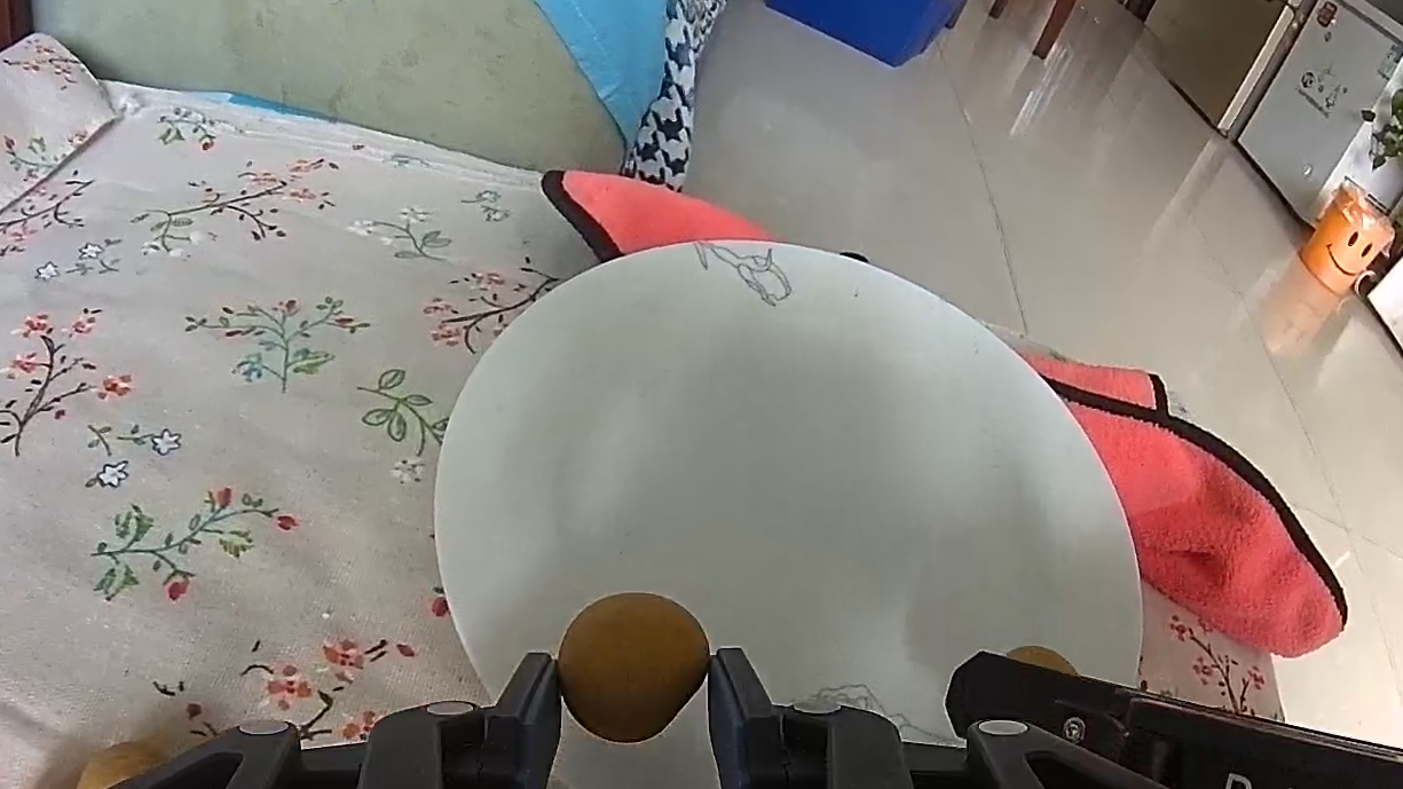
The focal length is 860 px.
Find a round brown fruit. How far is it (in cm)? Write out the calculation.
Position in the image: (633, 665)
Edges: (577, 722), (679, 604)
Size in pixels = √((679 - 577)² + (722 - 604)²) = 156 px
Actual size ≈ 2.7 cm
Distance = focal length · actual size / size in pixels = 860 · 2.7 / 156 = 14.9 cm
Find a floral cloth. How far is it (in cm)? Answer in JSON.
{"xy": [67, 386], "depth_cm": 21.4}
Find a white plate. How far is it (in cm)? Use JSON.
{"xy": [788, 476], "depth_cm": 24.6}
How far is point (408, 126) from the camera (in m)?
0.35
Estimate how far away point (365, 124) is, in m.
0.35
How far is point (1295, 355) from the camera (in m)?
1.29
